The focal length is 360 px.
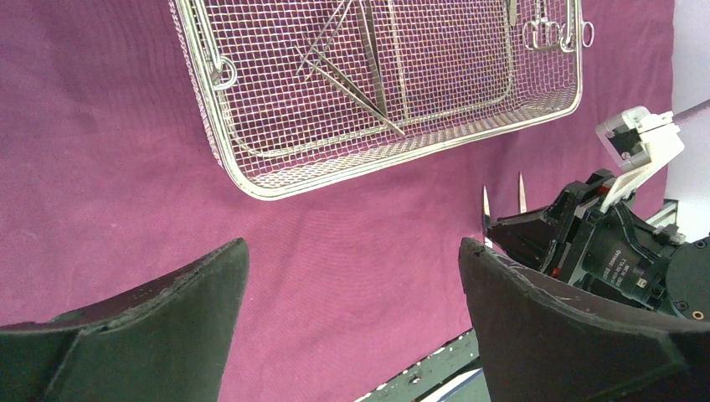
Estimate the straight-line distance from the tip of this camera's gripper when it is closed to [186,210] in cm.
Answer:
14.9

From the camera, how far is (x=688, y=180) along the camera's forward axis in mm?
651

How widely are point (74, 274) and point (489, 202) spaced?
0.372 metres

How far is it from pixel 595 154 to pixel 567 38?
235 millimetres

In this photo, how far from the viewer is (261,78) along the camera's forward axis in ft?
0.852

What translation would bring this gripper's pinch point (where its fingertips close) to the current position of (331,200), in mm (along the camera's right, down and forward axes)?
(-19, -19, 151)

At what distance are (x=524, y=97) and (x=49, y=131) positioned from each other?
417mm

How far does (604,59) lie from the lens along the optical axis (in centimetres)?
48.4

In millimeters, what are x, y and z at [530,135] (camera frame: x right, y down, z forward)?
(205, -80, 424)

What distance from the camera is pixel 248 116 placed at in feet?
0.847

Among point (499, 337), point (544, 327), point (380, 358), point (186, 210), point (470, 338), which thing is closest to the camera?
point (544, 327)

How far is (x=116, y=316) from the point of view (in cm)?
7.1

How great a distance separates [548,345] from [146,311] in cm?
9.0

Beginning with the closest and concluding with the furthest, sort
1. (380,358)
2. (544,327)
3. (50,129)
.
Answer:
(544,327), (50,129), (380,358)

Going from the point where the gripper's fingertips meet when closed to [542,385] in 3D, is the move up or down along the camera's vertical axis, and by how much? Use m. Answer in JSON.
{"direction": "down", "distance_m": 0.025}

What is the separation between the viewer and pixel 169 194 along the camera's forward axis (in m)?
0.237

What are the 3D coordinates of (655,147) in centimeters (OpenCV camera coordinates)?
(21.1, -3.9, 25.1)

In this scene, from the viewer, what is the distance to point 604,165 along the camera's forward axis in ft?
1.714

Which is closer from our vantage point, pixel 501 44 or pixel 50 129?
pixel 50 129

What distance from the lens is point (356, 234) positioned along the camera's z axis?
1.039 ft

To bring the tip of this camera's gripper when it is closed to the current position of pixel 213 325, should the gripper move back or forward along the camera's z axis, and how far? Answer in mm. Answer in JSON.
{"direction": "back", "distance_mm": 37}

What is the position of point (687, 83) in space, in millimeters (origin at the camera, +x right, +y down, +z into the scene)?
(563, -203, 608)

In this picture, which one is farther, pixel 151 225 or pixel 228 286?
pixel 151 225

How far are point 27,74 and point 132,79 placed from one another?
0.049 m

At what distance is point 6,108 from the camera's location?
0.191m

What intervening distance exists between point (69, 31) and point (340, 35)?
17.3 centimetres

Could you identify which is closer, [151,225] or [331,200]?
[151,225]
